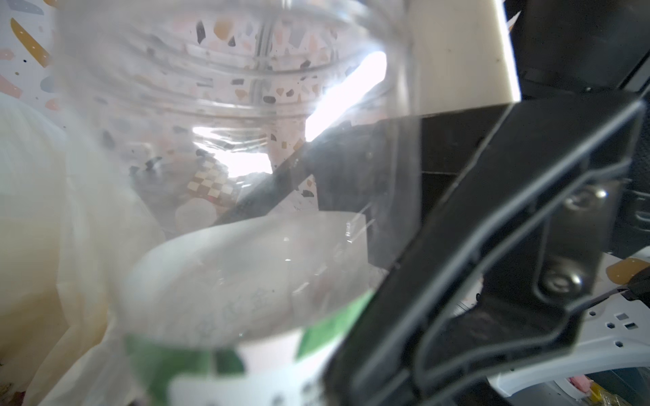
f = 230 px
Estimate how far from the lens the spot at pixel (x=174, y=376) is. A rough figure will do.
~73mm

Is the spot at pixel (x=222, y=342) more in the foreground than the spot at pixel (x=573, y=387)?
yes

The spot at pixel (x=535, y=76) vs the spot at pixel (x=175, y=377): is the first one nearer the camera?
no

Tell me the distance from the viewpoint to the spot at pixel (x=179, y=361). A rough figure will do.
~76mm

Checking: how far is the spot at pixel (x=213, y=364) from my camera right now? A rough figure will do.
~63mm

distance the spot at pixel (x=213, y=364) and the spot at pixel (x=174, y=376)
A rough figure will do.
~22mm

